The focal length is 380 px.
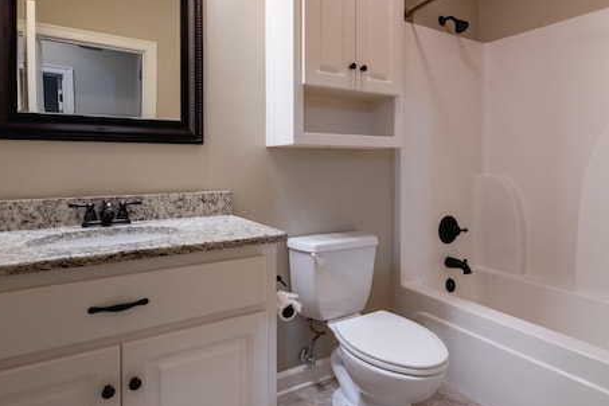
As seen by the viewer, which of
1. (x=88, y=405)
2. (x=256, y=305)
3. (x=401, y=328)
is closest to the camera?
(x=88, y=405)

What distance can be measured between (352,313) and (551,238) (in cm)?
126

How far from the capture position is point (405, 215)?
2.12 meters

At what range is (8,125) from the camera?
132 cm

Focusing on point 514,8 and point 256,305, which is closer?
point 256,305

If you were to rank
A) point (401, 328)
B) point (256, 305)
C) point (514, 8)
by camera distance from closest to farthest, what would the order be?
point (256, 305), point (401, 328), point (514, 8)

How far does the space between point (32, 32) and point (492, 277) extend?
8.40ft

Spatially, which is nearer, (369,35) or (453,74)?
(369,35)

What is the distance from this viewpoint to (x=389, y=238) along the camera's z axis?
2164 mm

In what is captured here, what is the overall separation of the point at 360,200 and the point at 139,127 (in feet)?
3.70

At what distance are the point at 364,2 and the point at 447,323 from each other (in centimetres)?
156

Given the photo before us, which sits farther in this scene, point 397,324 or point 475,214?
point 475,214

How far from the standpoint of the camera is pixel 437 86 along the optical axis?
2.17 meters

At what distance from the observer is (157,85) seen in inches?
60.4

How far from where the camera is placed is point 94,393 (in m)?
1.02

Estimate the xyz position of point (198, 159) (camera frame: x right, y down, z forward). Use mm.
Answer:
(-441, -190, 1627)

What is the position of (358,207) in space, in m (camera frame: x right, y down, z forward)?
(0.30, 0.02, 2.04)

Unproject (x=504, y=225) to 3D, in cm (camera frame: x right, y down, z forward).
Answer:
(125, 13, 229)

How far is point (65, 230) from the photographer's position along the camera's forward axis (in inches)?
52.8

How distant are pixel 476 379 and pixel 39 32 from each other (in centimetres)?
222

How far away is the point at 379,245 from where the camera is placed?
2.14m

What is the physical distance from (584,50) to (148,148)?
223cm

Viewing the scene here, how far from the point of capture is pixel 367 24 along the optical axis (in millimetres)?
1651
